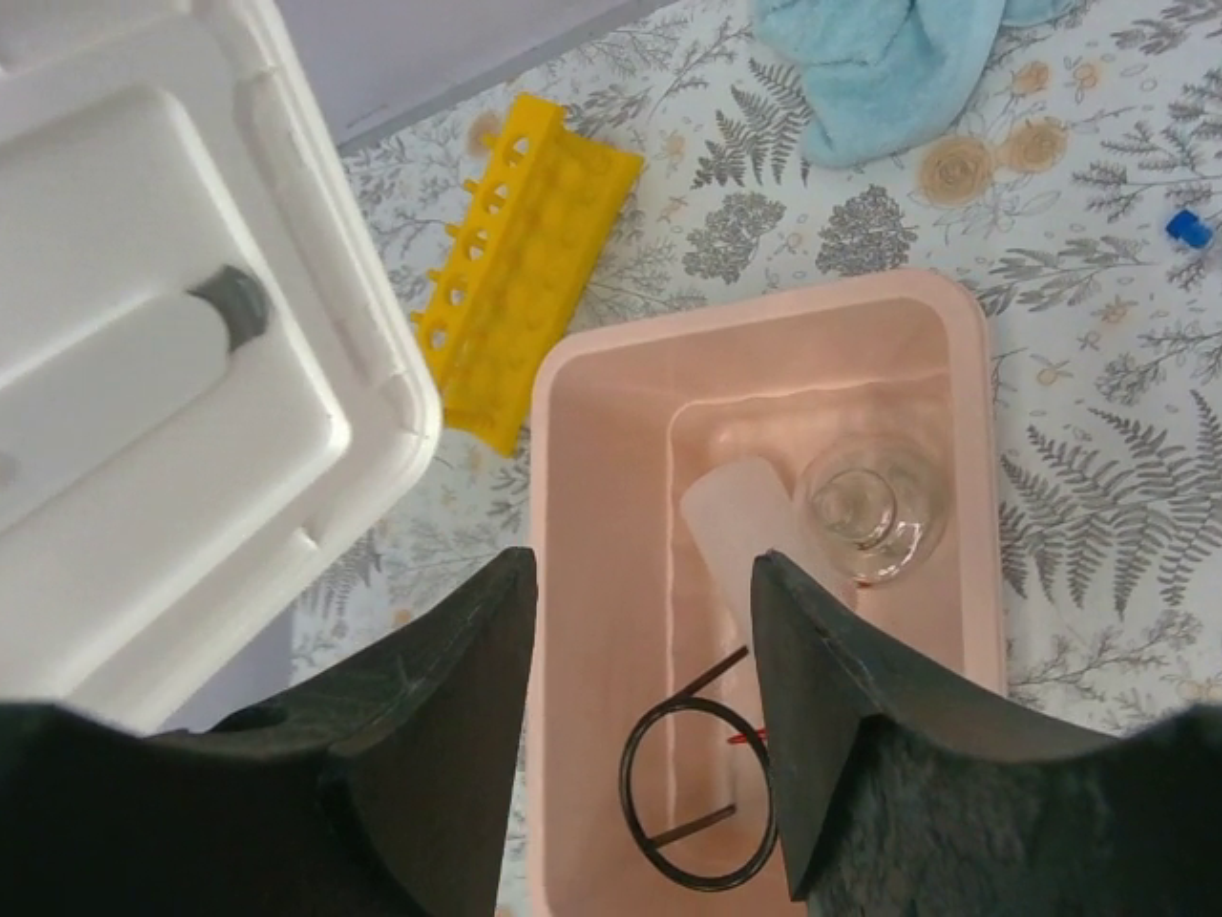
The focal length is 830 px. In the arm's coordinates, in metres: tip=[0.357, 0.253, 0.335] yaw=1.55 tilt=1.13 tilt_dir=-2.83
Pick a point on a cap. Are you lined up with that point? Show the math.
Cap: at (1188, 230)
Where the gripper would land if it went straight down: (1017, 584)
Error right in the picture ≈ 0.088 m
Error up in the picture ≈ 0.163 m
Picture right, in the arm's axes = (cos(yaw), sin(yaw)) = (cos(1.55), sin(1.55)) = (0.021, 1.000)
Picture up, in the arm's axes = (-sin(yaw), cos(yaw)) = (-1.000, 0.021)
Move = error right × picture right + error up × picture up = 0.088 × (0.021, 1.000) + 0.163 × (-1.000, 0.021) = (-0.161, 0.091) m
New position = tip + move = (0.357, 0.253) + (-0.161, 0.091) = (0.196, 0.344) m
Distance to move = √((-0.161)² + 0.091²) = 0.185 m
Lined up (within 0.02 m)? 0.185 ≥ 0.02, so no
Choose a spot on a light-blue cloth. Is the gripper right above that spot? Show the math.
Light-blue cloth: at (890, 56)
Where the gripper would land if it went straight down: (1017, 584)
Error right in the picture ≈ -0.042 m
Error up in the picture ≈ 0.294 m
Picture right, in the arm's axes = (cos(yaw), sin(yaw)) = (cos(1.55), sin(1.55)) = (0.021, 1.000)
Picture up, in the arm's axes = (-sin(yaw), cos(yaw)) = (-1.000, 0.021)
Move = error right × picture right + error up × picture up = -0.042 × (0.021, 1.000) + 0.294 × (-1.000, 0.021) = (-0.295, -0.036) m
New position = tip + move = (0.357, 0.253) + (-0.295, -0.036) = (0.062, 0.217) m
Distance to move = √((-0.295)² + (-0.036)²) = 0.297 m
Lined up (within 0.02 m)? 0.297 ≥ 0.02, so no
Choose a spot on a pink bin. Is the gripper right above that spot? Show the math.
Pink bin: at (692, 390)
Where the gripper would land if it went straight down: (1017, 584)
Error right in the picture ≈ -0.146 m
Error up in the picture ≈ 0.106 m
Picture right, in the arm's axes = (cos(yaw), sin(yaw)) = (cos(1.55), sin(1.55)) = (0.021, 1.000)
Picture up, in the arm's axes = (-sin(yaw), cos(yaw)) = (-1.000, 0.021)
Move = error right × picture right + error up × picture up = -0.146 × (0.021, 1.000) + 0.106 × (-1.000, 0.021) = (-0.109, -0.144) m
New position = tip + move = (0.357, 0.253) + (-0.109, -0.144) = (0.248, 0.109) m
Distance to move = √((-0.109)² + (-0.144)²) = 0.181 m
Lined up (within 0.02 m)? 0.181 ≥ 0.02, so no
